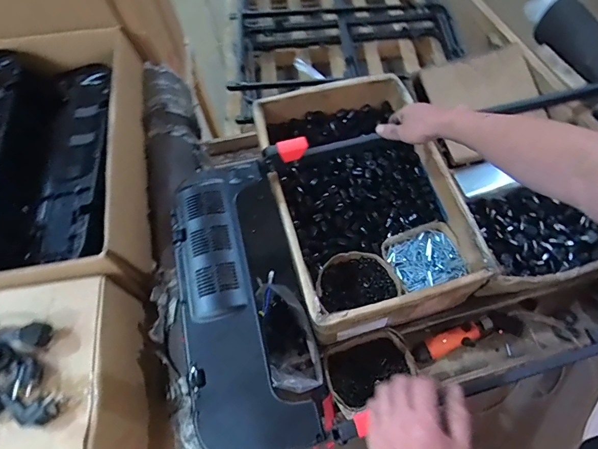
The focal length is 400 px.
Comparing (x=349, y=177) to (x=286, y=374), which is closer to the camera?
(x=286, y=374)

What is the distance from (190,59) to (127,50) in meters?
0.441

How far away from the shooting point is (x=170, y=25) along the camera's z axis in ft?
3.786

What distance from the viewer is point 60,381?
0.593 meters

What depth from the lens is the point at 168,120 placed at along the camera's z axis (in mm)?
901

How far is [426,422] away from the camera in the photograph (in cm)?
41.2

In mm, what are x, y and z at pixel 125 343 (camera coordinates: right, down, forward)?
(-283, 196, 687)

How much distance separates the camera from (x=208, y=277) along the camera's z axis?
0.651 meters

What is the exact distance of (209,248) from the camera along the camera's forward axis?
675mm

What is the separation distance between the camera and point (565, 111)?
2.674 feet

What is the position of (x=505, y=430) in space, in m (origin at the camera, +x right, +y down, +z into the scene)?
(0.663, 0.660, 1.214)

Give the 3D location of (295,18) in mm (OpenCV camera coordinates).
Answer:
(-15, -1237, 2402)

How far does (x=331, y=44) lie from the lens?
221.3 centimetres

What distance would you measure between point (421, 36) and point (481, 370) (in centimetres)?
205.7

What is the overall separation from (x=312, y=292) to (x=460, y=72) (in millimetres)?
764

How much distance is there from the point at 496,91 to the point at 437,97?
0.200 m

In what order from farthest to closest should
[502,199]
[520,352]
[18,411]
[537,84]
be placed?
1. [537,84]
2. [502,199]
3. [520,352]
4. [18,411]

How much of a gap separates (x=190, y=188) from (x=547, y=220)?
2.490 feet

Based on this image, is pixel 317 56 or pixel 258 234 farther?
pixel 317 56

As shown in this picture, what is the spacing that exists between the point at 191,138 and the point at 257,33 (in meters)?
1.697

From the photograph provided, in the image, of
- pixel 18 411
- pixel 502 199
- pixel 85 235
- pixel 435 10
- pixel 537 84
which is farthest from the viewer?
pixel 435 10

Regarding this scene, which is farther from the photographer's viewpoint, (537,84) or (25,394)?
(537,84)

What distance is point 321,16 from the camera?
2299mm
